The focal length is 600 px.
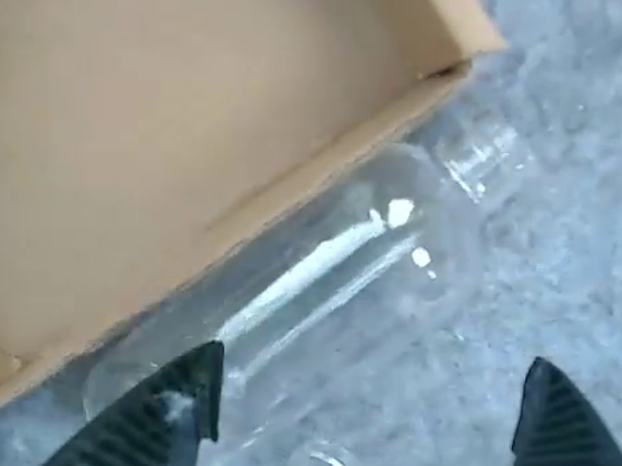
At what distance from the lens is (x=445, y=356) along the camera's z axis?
0.513 feet

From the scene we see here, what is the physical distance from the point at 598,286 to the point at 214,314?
9.6 cm

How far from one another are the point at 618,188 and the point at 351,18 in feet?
0.235

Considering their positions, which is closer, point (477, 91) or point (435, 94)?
point (435, 94)

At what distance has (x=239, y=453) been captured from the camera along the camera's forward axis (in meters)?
0.172

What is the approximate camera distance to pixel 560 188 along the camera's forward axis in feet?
0.469

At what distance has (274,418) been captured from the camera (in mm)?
167

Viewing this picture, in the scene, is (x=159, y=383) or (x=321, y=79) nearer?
(x=159, y=383)

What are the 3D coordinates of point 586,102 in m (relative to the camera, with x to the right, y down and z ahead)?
(0.061, -0.029, 0.138)

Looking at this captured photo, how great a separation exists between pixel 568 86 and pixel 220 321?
102mm

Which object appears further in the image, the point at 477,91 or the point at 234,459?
the point at 234,459

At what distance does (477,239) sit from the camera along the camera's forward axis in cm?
14.8

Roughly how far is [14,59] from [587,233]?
0.480 ft

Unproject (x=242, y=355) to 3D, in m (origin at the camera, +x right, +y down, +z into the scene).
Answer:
(-0.019, 0.033, 0.164)

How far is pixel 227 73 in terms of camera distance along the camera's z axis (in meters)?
0.146

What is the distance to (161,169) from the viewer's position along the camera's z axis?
0.153 meters

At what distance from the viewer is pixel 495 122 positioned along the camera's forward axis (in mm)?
141
